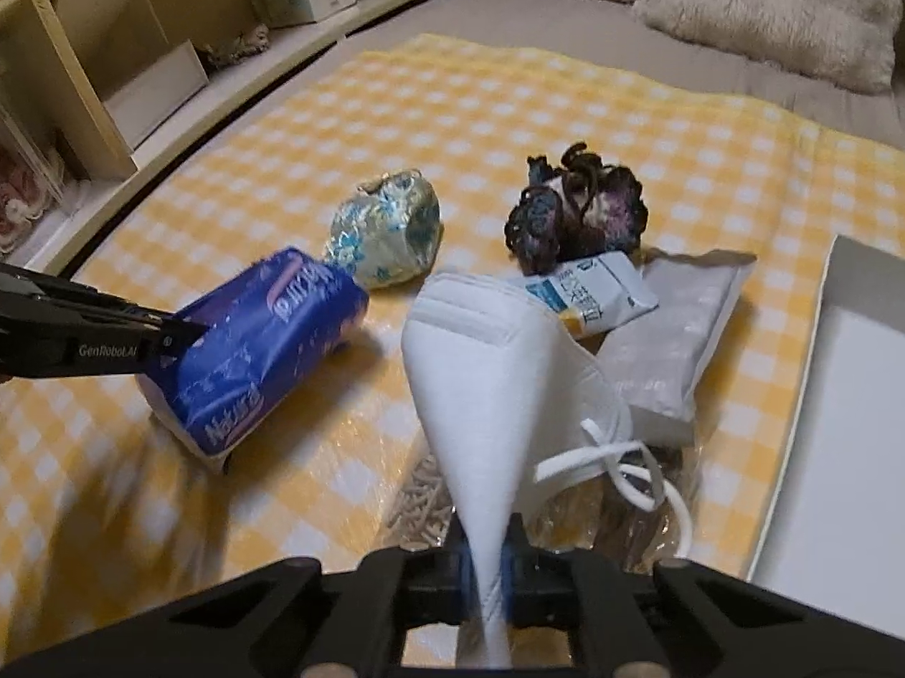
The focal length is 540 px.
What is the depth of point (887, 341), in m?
0.25
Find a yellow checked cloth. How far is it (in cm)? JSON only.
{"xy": [82, 520], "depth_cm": 24.5}
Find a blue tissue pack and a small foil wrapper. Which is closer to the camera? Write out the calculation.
Blue tissue pack: pixel (281, 317), depth ≈ 24.3 cm
Small foil wrapper: pixel (384, 239), depth ≈ 30.2 cm
Comparison: 24.3 < 30.2
Answer: blue tissue pack
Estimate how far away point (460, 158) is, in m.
0.41
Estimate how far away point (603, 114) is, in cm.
43.6
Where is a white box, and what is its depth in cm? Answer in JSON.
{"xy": [149, 99], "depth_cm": 47.7}
